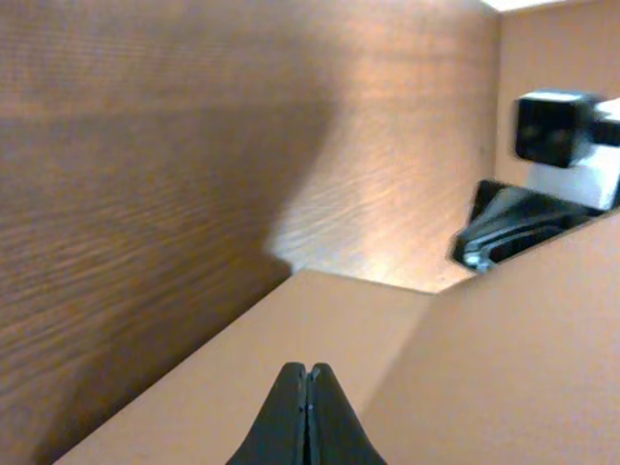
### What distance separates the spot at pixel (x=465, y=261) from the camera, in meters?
0.228 m

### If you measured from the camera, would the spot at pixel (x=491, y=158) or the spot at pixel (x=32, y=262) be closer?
the spot at pixel (x=32, y=262)

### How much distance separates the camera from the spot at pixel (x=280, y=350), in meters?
0.214 m

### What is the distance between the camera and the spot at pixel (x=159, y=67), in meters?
0.201 m

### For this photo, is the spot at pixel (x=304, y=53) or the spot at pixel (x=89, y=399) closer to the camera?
the spot at pixel (x=89, y=399)

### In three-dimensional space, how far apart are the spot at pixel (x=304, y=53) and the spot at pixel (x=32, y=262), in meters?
0.216 m

